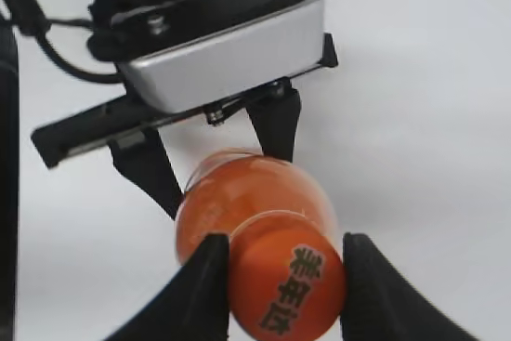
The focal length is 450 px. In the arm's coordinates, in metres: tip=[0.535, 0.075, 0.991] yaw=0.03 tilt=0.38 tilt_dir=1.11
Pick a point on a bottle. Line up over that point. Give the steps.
Bottle: at (254, 198)
Spot straight below the gripper: (287, 269)
Gap right in the picture ≈ -0.006 m
Gap up in the picture ≈ 0.016 m
Picture right, in the arm's axes = (cos(yaw), sin(yaw)) = (cos(0.03), sin(0.03)) = (1.000, 0.030)
Picture up, in the arm's axes = (-sin(yaw), cos(yaw)) = (-0.030, 1.000)
Move = gap right × picture right + gap up × picture up = -0.006 × (1.000, 0.030) + 0.016 × (-0.030, 1.000) = (-0.006, 0.016) m
Goal = tip + move = (0.535, 0.075) + (-0.006, 0.016) = (0.529, 0.091) m
Length of the move = √((-0.006)² + 0.016²) = 0.017 m
Already lined up (within 0.02 m)? 0.017 < 0.02, so yes
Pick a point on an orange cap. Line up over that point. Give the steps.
Orange cap: at (286, 284)
Spot straight below the gripper: (287, 269)
Gap right in the picture ≈ -0.004 m
Gap up in the picture ≈ 0.002 m
Picture right, in the arm's axes = (cos(yaw), sin(yaw)) = (cos(0.03), sin(0.03)) = (1.000, 0.030)
Picture up, in the arm's axes = (-sin(yaw), cos(yaw)) = (-0.030, 1.000)
Move = gap right × picture right + gap up × picture up = -0.004 × (1.000, 0.030) + 0.002 × (-0.030, 1.000) = (-0.004, 0.002) m
Goal = tip + move = (0.535, 0.075) + (-0.004, 0.002) = (0.531, 0.077) m
Length of the move = √((-0.004)² + 0.002²) = 0.004 m
Already lined up (within 0.02 m)? 0.004 < 0.02, so yes
